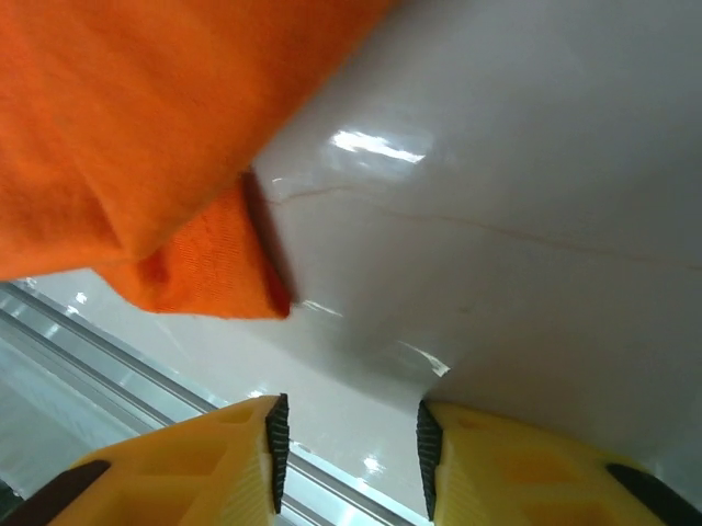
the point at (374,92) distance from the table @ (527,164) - 23mm.
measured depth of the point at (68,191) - 79mm.
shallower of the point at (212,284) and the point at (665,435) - The point at (665,435).
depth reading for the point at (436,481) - 80mm.
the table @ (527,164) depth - 55mm.
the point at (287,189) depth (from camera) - 78mm.
